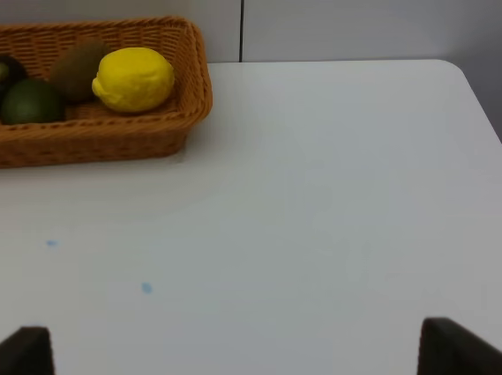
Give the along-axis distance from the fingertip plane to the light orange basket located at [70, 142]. 393 millimetres.
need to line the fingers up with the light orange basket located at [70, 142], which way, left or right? Left.
